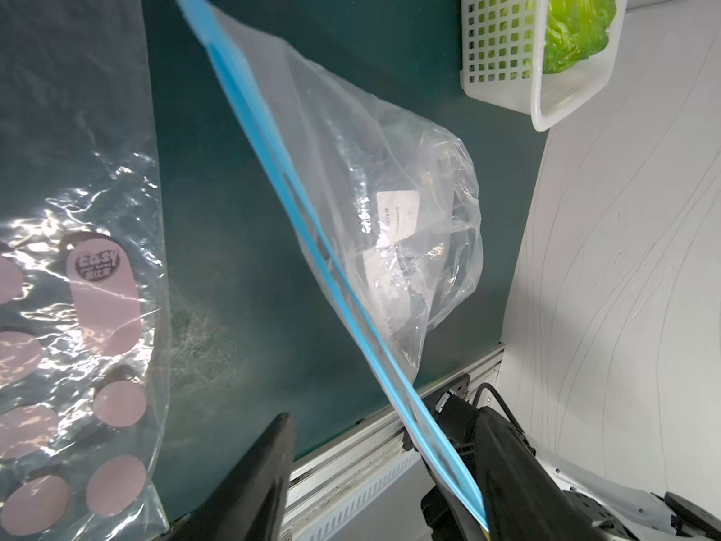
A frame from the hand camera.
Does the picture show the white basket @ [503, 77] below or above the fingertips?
Above
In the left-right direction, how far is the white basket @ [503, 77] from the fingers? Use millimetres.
Right 123 millimetres
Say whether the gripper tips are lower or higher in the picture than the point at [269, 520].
Higher
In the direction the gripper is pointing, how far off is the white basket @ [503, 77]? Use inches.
11.9 inches
